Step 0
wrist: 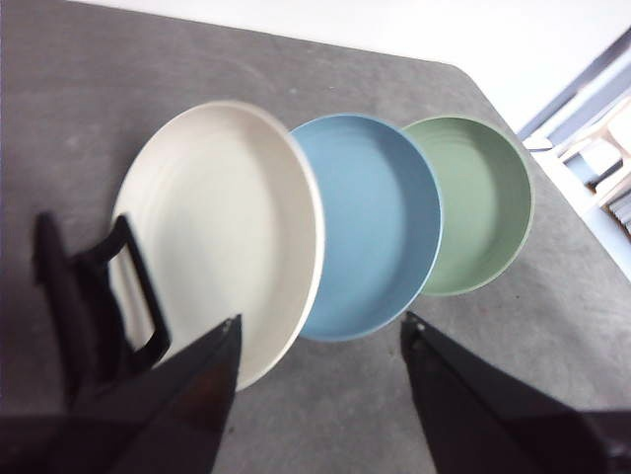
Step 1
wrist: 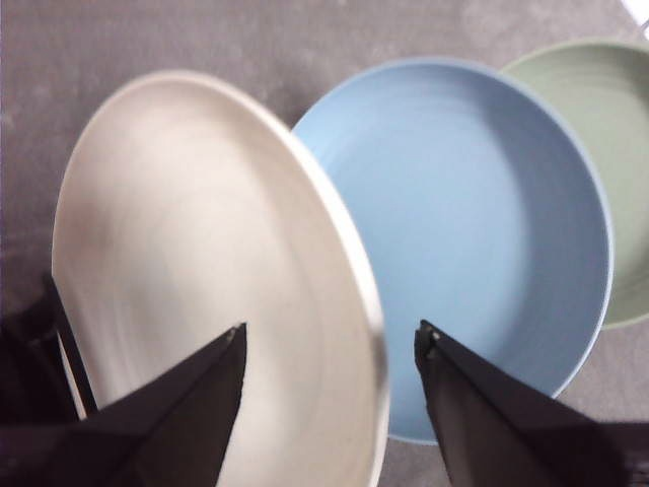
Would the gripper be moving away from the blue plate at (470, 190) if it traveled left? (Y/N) Y
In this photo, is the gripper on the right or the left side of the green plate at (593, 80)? left
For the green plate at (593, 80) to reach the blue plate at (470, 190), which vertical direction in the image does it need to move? down
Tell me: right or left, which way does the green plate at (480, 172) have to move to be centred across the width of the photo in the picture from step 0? left
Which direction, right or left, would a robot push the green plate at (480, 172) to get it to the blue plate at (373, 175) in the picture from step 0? left
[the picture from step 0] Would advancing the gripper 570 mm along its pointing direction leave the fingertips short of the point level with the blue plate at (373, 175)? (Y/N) N
